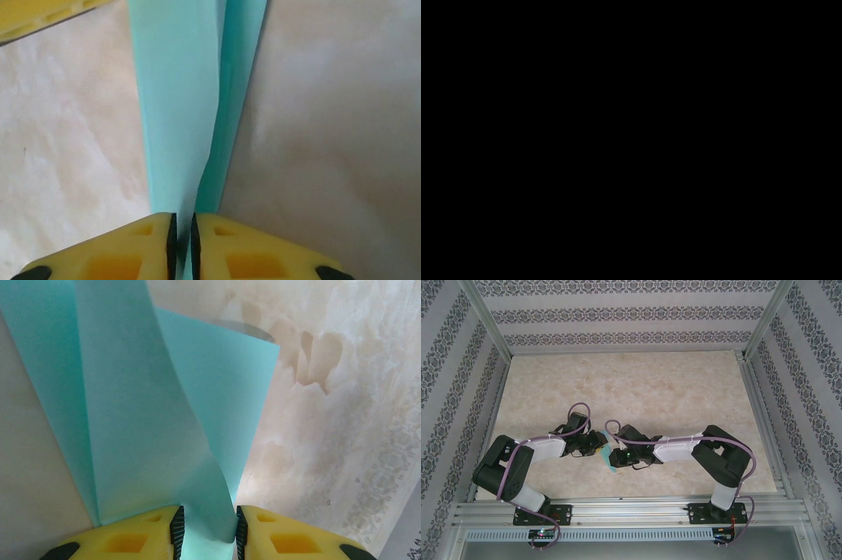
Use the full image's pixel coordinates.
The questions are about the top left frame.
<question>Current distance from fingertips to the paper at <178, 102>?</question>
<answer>35 millimeters</answer>
